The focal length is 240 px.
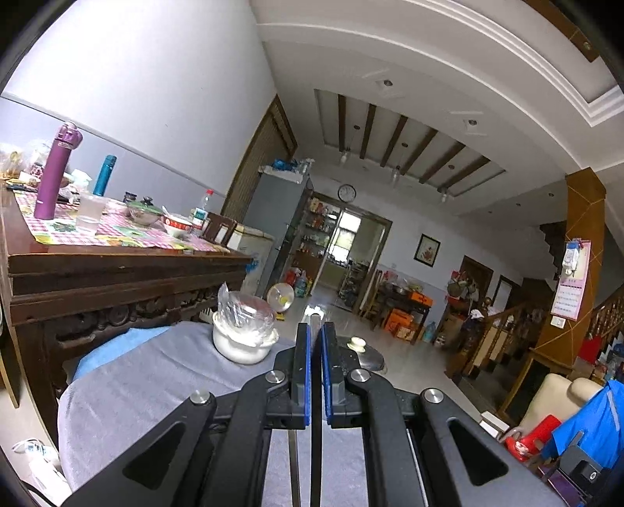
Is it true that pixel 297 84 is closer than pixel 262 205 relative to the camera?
Yes

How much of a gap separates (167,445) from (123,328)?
21.19 inches

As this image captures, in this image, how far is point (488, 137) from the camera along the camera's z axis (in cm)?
175.5

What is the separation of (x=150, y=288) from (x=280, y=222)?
2.643 m

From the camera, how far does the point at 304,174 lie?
119.14 inches

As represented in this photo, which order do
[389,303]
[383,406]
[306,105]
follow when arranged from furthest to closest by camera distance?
[389,303], [306,105], [383,406]

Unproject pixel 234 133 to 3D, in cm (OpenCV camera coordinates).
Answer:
(-78.6, -136.8, 206.7)

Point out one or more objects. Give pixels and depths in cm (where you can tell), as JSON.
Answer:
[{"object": "wooden side table", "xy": [117, 273], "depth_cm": 35.9}, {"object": "thin dark stick", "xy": [315, 429]}]

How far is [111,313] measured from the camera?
0.372 meters

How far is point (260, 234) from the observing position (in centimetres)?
223.1

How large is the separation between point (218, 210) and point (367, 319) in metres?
3.406

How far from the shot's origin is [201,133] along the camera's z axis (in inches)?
63.30

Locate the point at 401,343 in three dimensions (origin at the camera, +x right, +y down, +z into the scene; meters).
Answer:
(1.524, 1.280, 3.721)

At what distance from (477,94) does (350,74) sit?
125.6cm

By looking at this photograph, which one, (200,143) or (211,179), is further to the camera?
(211,179)

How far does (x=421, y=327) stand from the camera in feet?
12.899

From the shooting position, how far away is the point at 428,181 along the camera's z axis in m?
3.710

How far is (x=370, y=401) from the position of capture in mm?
66
